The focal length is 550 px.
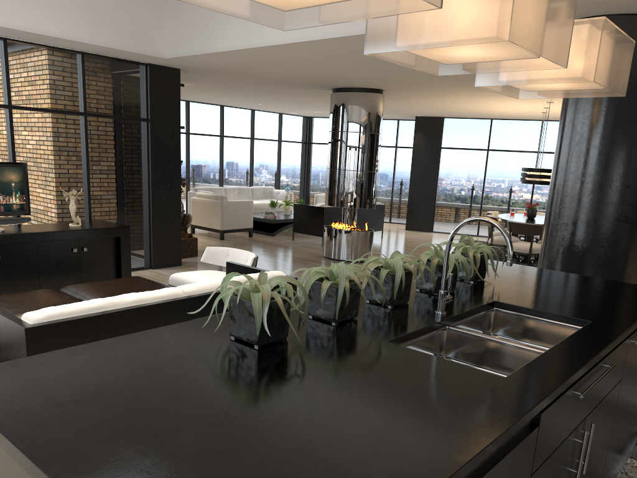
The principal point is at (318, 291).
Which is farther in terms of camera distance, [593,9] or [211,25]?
[211,25]

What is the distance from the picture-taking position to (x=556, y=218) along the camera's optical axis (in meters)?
4.25

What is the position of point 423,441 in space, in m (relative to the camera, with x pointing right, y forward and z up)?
(0.23, 1.23, -0.34)

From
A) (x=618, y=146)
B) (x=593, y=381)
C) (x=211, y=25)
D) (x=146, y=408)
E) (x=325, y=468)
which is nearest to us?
(x=325, y=468)

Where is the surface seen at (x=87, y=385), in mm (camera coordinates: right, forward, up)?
(-598, 1421, -243)

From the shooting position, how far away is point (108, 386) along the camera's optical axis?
142 cm

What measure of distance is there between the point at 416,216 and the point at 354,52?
8.23m

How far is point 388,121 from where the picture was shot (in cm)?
1462

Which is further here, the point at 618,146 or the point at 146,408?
the point at 618,146

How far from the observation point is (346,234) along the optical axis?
8994mm

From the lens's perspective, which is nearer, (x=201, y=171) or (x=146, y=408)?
(x=146, y=408)

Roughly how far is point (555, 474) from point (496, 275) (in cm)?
157

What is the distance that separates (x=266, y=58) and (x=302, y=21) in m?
5.04

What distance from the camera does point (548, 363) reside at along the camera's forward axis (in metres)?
1.76

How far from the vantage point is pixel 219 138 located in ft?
43.2

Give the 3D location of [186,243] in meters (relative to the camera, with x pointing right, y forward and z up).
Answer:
(-2.08, 8.70, 0.76)

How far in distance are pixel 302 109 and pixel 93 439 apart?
1262cm

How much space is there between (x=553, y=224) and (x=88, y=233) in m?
4.87

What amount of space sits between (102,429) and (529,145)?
42.7 feet

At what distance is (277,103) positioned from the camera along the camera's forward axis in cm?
1184

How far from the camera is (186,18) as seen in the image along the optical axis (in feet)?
20.8

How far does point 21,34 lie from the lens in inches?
223

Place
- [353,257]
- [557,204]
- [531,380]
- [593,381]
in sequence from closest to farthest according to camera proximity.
[531,380]
[593,381]
[557,204]
[353,257]
